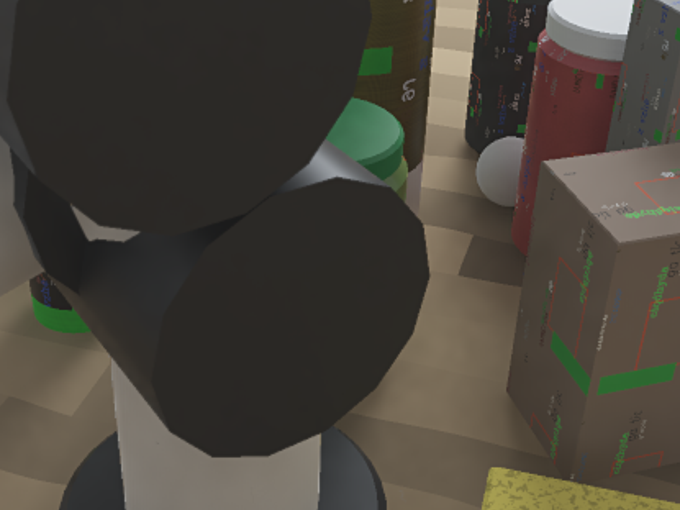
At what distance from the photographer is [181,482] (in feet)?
1.265

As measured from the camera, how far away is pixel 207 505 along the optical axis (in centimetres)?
38.9

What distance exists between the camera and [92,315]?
0.345m

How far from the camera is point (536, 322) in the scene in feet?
1.663

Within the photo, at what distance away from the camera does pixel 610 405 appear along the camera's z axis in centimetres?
47.8

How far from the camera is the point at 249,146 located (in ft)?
0.956

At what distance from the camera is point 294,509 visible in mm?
408

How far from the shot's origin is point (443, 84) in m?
0.840

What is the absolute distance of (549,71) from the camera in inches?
22.83
